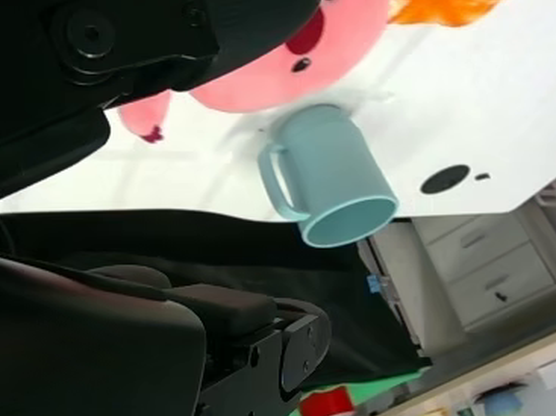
How far apart, point to point, are the point at (538, 374) and the point at (441, 354), in metres? Leave out the unit.
Answer:
0.34
Checking: how far is the point at (450, 397) from my camera right now, in metres? Leave out the unit.
Answer:
2.31
Can you tell how far the point at (347, 115) is from the camera, in metres? Leave out the unit.
Answer:
0.51
